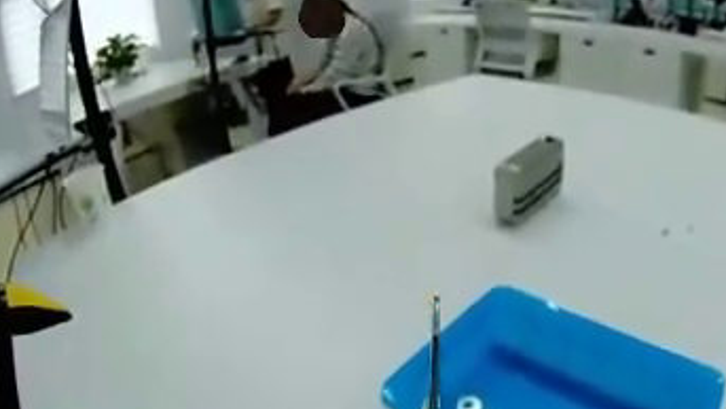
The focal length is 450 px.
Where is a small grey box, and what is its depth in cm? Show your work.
Location: (530, 176)
Endpoints: (528, 145), (528, 217)
Size in the image = 217 - 145 = 72 px
True size ≈ 7.9 cm
Depth = focal length * true size / size in the image = 450 * 7.9 / 72 = 49.4 cm
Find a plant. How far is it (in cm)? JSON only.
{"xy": [115, 60], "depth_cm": 233.3}
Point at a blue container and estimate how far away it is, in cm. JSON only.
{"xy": [614, 407], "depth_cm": 25.9}
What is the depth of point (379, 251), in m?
0.448
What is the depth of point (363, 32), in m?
2.224
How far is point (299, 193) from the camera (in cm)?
58.2
